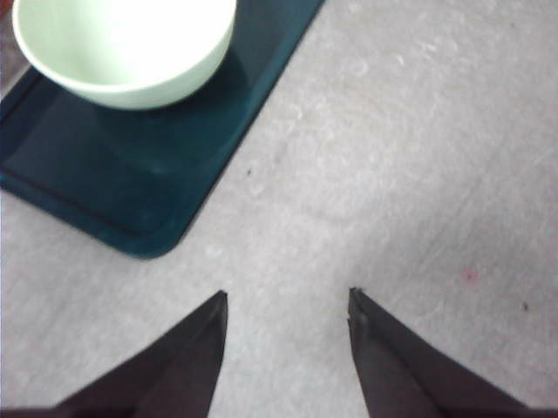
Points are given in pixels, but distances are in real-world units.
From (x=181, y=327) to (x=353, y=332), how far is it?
1.87 inches

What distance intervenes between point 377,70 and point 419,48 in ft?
0.131

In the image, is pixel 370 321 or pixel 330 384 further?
pixel 330 384

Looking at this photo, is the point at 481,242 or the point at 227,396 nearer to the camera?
the point at 227,396

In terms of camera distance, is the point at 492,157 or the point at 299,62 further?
the point at 299,62

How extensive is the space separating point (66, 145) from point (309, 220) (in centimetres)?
17.6

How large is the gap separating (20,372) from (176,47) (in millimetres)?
236

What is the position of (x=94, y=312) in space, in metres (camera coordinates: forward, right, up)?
(0.245, -0.119, -0.065)

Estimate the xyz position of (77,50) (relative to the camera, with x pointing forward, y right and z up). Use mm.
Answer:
(263, -139, 104)

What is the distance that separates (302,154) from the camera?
10.95 inches

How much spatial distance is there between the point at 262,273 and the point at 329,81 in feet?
0.497

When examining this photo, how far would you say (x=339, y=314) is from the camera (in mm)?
245

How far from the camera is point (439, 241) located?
26.0cm

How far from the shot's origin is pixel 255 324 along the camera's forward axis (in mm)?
243

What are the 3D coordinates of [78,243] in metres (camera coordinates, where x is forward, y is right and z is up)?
(0.258, -0.135, -0.023)

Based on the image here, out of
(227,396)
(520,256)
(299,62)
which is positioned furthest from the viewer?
(299,62)

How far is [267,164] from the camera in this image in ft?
0.905

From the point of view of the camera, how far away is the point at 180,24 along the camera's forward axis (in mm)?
289

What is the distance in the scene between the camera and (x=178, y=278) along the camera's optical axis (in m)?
0.251

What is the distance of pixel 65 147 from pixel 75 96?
0.136ft

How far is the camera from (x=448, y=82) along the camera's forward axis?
29.7 centimetres

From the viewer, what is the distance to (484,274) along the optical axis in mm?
253

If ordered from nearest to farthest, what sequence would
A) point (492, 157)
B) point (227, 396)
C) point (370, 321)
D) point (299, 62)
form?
point (370, 321), point (227, 396), point (492, 157), point (299, 62)
